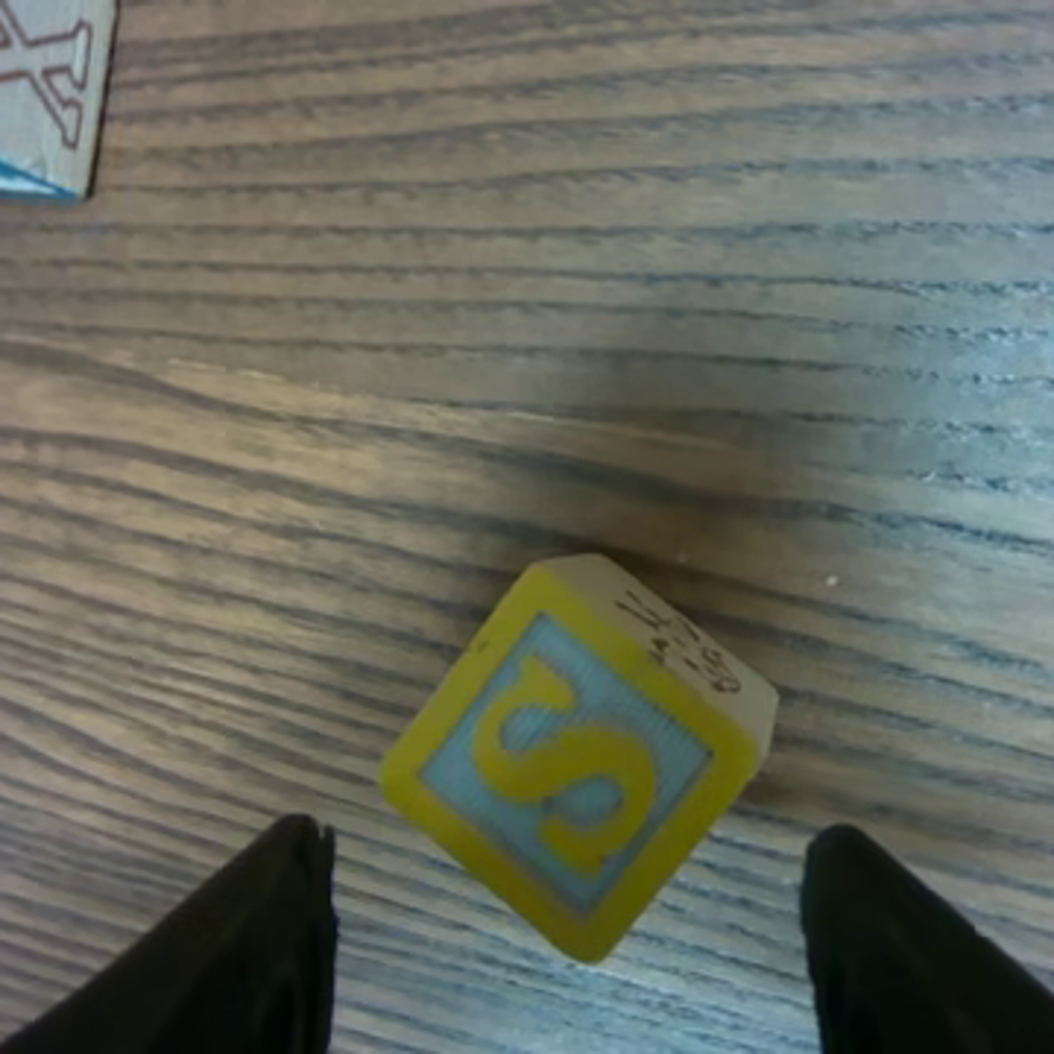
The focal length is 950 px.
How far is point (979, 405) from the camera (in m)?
0.116
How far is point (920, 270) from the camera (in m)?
0.117
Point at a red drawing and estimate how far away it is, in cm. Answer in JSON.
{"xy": [4, 57], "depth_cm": 12.0}
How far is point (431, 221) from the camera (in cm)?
12.9
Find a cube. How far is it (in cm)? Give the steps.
Location: (584, 745)
Edges: (465, 653), (696, 843)
Apparent size = √((696 - 465)² + (843 - 653)²) = 299 px
Real size ≈ 2.8 cm
Depth = focal length · real size / apparent size = 950 · 2.8 / 299 = 8.9 cm
